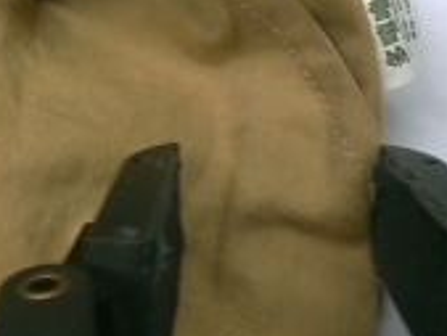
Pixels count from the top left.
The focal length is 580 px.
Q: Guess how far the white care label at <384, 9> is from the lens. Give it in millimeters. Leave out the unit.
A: 113
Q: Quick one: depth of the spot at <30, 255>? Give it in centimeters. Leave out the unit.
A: 10.9
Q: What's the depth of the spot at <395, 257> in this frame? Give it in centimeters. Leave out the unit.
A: 8.9
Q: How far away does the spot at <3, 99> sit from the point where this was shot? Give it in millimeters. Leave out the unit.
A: 120
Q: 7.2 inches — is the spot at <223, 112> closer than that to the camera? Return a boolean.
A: true
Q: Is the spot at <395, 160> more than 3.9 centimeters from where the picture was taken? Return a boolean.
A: true
